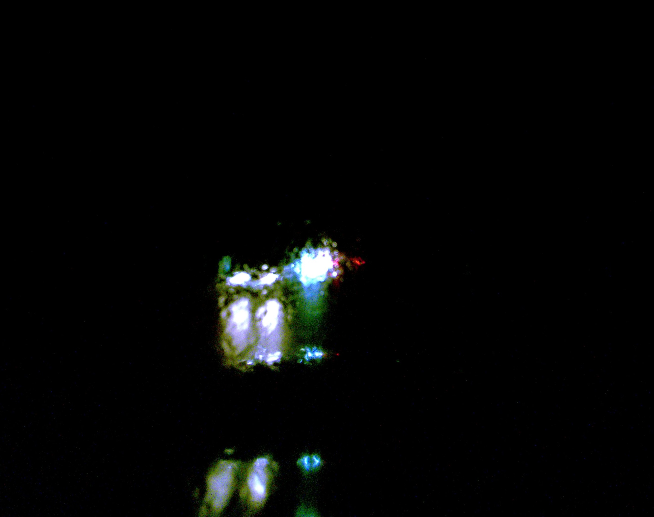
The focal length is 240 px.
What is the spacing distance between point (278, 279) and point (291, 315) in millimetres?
5500

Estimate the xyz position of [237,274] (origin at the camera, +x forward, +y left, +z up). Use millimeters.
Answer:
(11661, 4474, -822)

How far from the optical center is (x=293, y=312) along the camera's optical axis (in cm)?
697

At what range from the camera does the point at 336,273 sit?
2510 centimetres

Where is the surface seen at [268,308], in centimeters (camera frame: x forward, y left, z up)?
(1169, 303, -241)

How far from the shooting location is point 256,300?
11632 millimetres

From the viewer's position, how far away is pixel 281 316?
659cm

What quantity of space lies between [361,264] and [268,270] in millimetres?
39983

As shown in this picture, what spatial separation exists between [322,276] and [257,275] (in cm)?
1364

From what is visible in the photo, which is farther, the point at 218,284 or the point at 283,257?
the point at 218,284

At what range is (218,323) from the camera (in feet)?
19.1

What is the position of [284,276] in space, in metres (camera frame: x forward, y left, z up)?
(12.23, 2.36, -0.96)

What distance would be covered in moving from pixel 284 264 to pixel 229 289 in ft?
10.5

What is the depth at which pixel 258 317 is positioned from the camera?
1156 cm

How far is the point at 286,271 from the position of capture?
12.2 meters

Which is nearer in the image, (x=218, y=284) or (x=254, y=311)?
(x=254, y=311)

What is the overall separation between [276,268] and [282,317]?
19.1 ft

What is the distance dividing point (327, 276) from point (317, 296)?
15.0 m

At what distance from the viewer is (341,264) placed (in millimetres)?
25393

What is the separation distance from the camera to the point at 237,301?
37.1ft
